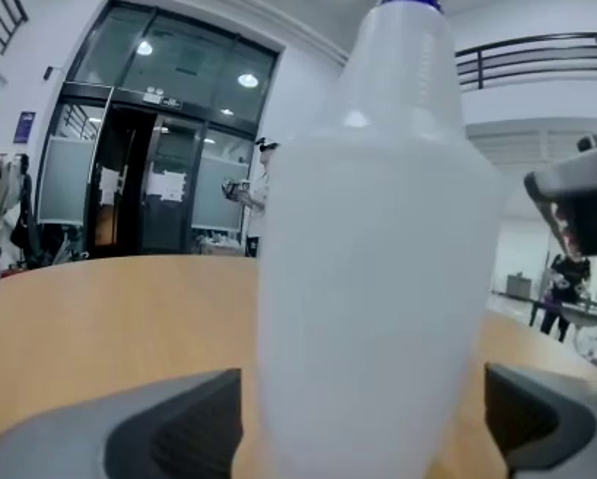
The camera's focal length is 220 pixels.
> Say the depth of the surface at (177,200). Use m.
Roughly 3.088 m.
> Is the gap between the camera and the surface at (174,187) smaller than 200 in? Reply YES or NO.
YES
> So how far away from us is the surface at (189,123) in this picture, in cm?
I'd estimate 300.3 cm.
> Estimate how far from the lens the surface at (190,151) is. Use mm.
3093 mm from the camera.
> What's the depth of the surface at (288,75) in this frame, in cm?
About 323.5 cm.
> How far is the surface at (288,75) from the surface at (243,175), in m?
Somewhere around 1.774 m.
